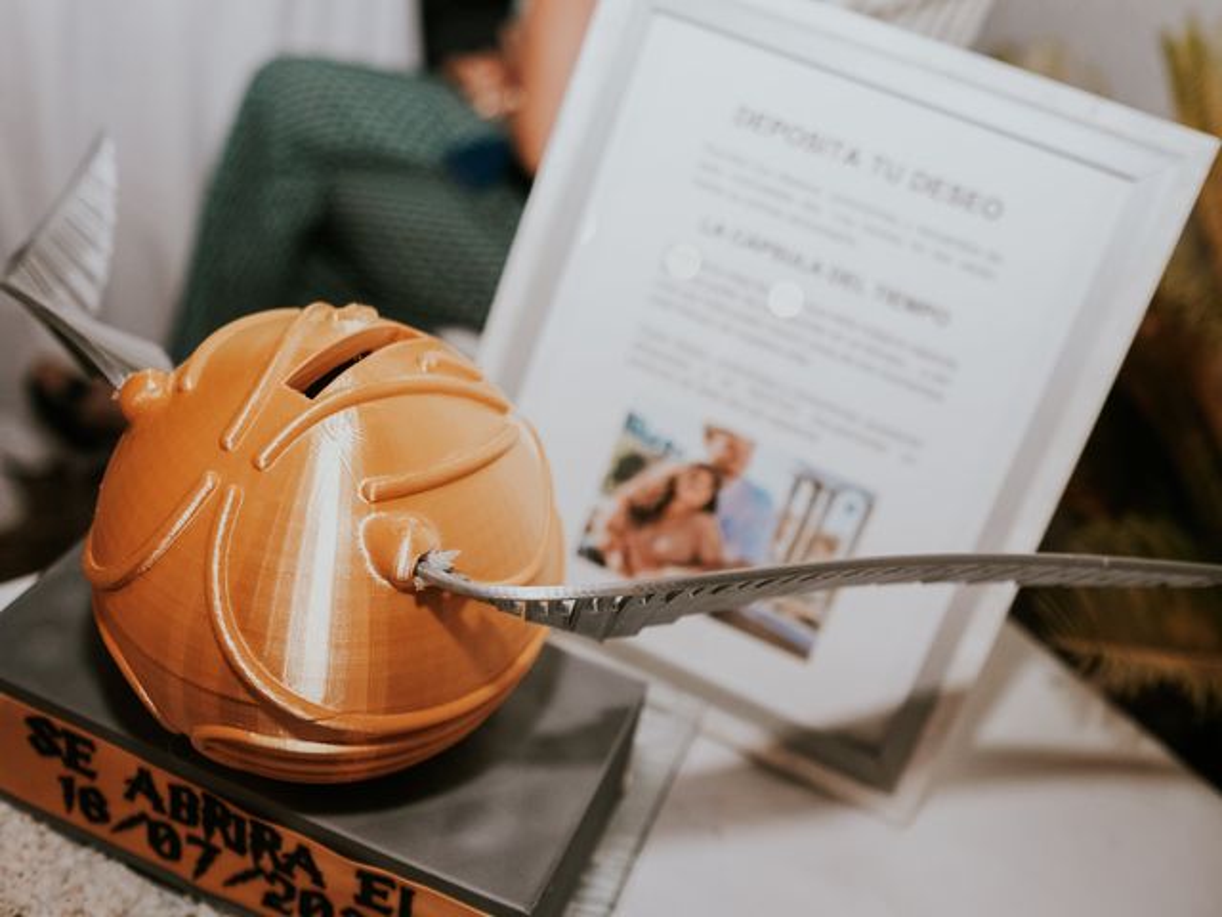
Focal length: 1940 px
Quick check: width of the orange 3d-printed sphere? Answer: Around 15.0 cm, I'd say.
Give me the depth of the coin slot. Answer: Roughly 64.0 cm from the viewpoint.
